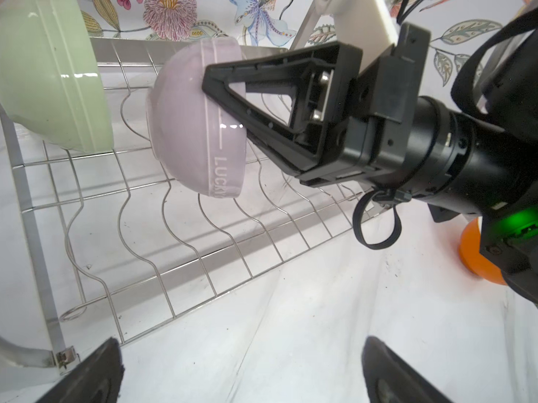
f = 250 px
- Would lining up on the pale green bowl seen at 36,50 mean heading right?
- No
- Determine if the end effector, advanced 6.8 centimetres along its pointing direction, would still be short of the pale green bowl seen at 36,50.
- Yes
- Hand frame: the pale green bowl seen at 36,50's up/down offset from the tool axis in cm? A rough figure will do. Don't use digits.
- Up by ten centimetres
